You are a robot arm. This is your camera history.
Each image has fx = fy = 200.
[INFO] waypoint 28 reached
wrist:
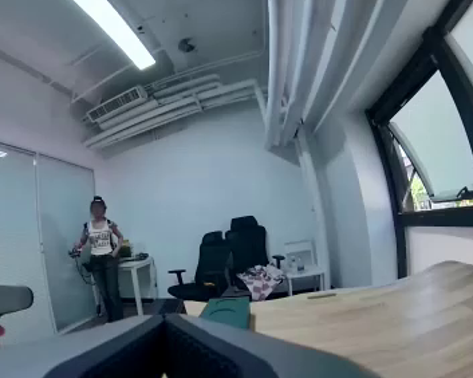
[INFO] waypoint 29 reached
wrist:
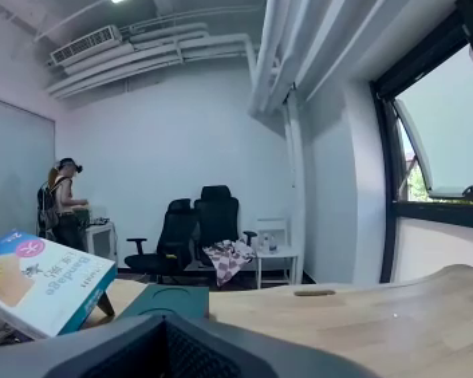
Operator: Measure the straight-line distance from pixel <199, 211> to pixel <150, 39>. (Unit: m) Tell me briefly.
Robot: distance from pixel <199, 211> to pixel <150, 39> is roughly 2.21m
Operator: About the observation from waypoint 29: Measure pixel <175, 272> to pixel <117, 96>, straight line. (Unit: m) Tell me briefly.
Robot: The vector from pixel <175, 272> to pixel <117, 96> has a length of 2.56m.
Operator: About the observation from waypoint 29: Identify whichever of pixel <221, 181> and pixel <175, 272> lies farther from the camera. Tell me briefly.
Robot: Seen from the camera, of pixel <221, 181> and pixel <175, 272> the further one is pixel <221, 181>.
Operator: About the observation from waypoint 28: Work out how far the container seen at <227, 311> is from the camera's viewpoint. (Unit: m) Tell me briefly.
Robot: From the lens, the container seen at <227, 311> is about 0.58m away.
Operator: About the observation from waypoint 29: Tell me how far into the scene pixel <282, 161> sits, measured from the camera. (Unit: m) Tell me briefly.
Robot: The depth of pixel <282, 161> is 2.58m.
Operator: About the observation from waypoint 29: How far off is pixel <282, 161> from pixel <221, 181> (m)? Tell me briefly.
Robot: A string stretched from pixel <221, 181> to pixel <282, 161> would measure 0.77m.
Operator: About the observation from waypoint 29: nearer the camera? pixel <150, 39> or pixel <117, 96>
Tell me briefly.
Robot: In the depth comparison of pixel <150, 39> and pixel <117, 96>, the closer one is pixel <150, 39>.
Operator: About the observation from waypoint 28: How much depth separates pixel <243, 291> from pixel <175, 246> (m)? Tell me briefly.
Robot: Depth-wise, pixel <175, 246> exceeds pixel <243, 291> by 0.41m.
